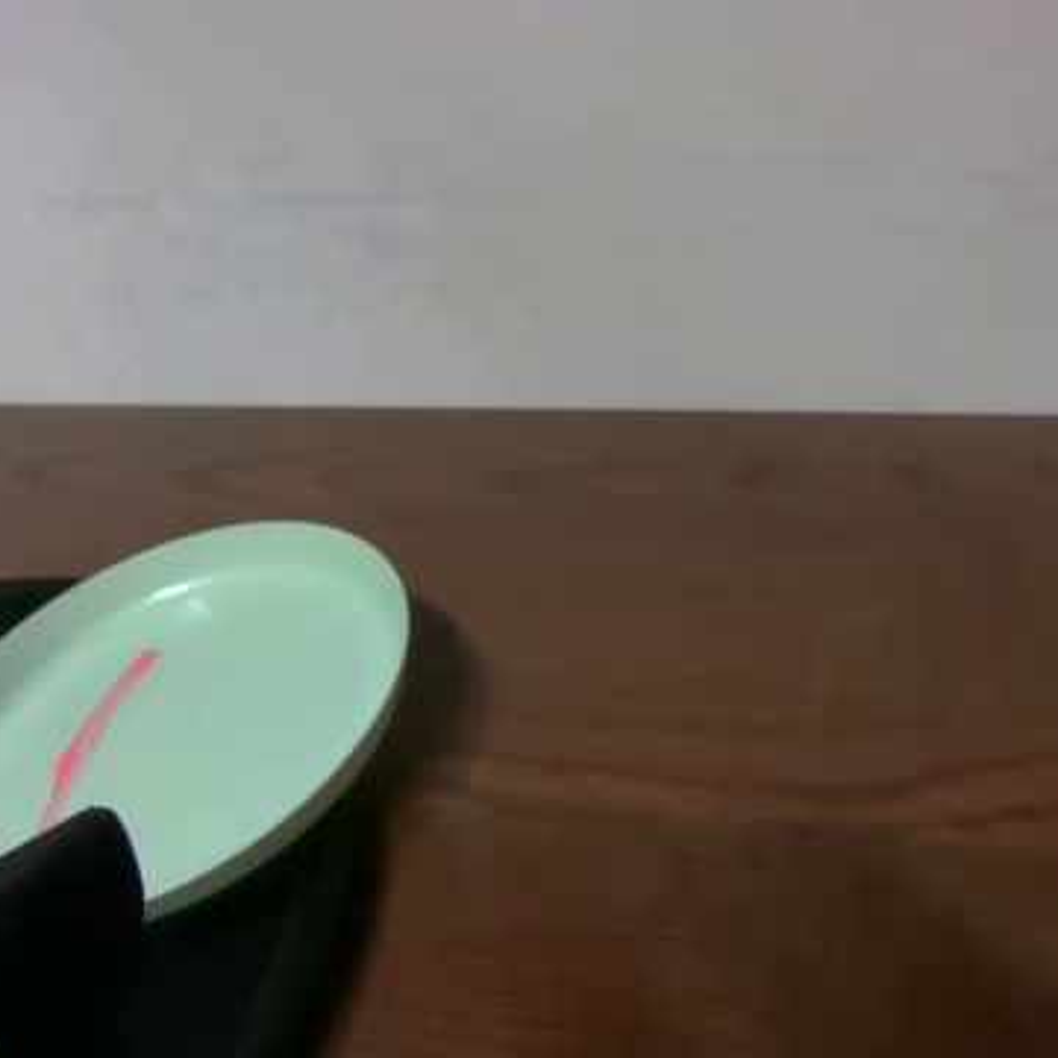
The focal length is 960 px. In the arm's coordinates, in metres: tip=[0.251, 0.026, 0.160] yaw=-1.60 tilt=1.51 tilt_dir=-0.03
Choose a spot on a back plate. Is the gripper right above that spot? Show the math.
Back plate: pixel (163, 739)
Where the gripper would land: below the picture
Error right in the picture ≈ -0.161 m
Error up in the picture ≈ 0.200 m
Picture right, in the arm's axes = (cos(yaw), sin(yaw)) = (cos(-1.60), sin(-1.60)) = (-0.029, -1.000)
Picture up, in the arm's axes = (-sin(yaw), cos(yaw)) = (1.000, -0.029)
Move = error right × picture right + error up × picture up = -0.161 × (-0.029, -1.000) + 0.200 × (1.000, -0.029) = (0.205, 0.155) m
Target = tip + move = (0.251, 0.026) + (0.205, 0.155) = (0.456, 0.181) m
Distance to move = √(0.205² + 0.155²) = 0.257 m
Lined up (within 0.02 m)? 0.257 ≥ 0.02, so no
